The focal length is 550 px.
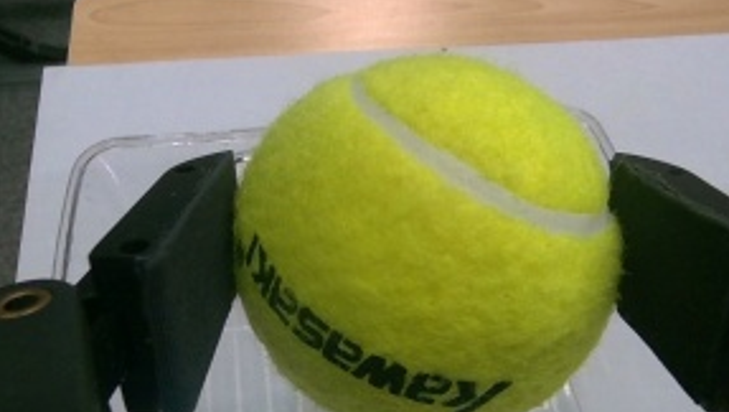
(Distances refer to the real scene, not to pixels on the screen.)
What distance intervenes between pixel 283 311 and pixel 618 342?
175 mm

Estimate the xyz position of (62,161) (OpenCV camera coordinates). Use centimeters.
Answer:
(-13.1, -1.9, 24.6)

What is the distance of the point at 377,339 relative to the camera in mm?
83

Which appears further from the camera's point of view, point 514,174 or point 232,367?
point 232,367

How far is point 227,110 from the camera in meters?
0.27

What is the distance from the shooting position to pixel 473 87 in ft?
0.30

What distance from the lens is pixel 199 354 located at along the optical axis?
89 millimetres

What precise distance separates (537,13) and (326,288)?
0.34m

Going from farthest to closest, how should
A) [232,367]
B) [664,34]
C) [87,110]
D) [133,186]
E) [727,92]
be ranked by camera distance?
[664,34], [727,92], [87,110], [232,367], [133,186]

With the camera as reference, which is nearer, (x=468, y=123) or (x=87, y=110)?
(x=468, y=123)

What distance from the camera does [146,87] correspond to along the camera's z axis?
275mm

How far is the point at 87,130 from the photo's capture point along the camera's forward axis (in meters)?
0.26

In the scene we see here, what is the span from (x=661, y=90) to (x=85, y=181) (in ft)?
0.96

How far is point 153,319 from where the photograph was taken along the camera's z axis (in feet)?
0.25

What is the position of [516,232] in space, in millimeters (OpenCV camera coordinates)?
(23, 4, 81)

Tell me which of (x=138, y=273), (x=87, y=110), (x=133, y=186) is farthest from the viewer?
(x=87, y=110)

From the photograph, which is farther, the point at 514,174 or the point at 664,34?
the point at 664,34

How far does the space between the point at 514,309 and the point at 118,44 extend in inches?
12.08

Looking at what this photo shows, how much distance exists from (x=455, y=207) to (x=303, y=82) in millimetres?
219

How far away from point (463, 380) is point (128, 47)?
30.2 cm

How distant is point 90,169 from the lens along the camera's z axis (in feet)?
0.51

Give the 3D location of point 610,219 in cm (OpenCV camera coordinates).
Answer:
(4.4, 0.3, 9.7)

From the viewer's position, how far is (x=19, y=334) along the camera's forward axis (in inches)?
2.66
